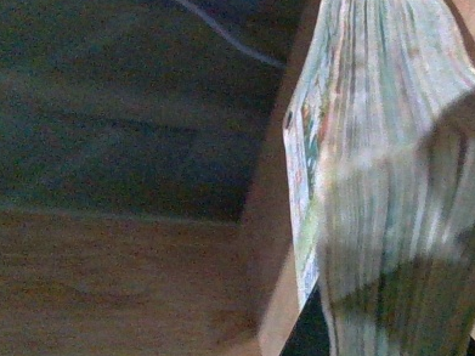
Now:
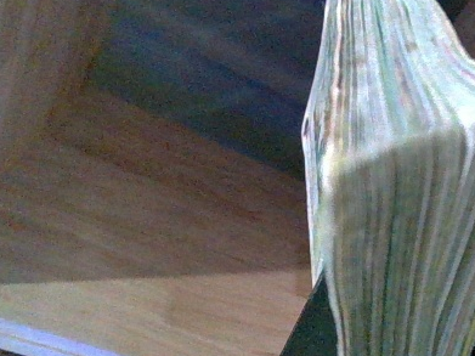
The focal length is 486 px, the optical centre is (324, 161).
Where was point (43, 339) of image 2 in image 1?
out of view
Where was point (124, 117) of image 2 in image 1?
out of view
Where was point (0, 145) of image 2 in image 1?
out of view
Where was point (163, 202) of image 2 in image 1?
out of view
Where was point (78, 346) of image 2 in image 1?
out of view
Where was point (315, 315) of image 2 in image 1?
on the gripper
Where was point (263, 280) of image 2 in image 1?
out of view
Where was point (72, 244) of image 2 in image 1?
out of view
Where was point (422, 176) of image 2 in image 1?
moved
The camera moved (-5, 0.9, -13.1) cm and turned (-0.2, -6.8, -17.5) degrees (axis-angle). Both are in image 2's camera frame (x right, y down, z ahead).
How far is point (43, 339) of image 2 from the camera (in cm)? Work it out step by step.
Match in image 1: out of view, so can't triangulate
Estimated depth ≈ 34.3 cm
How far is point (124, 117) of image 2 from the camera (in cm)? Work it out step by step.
Match in image 1: out of view, so can't triangulate
Estimated depth ≈ 55.0 cm
